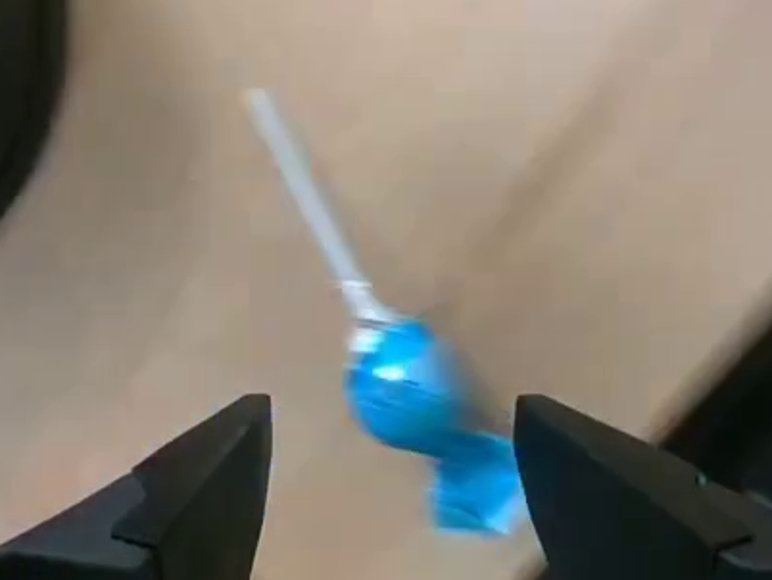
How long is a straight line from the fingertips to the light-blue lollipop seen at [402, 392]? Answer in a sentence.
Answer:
Measured at the fingertips, my distance to the light-blue lollipop seen at [402, 392] is 0.010 m.
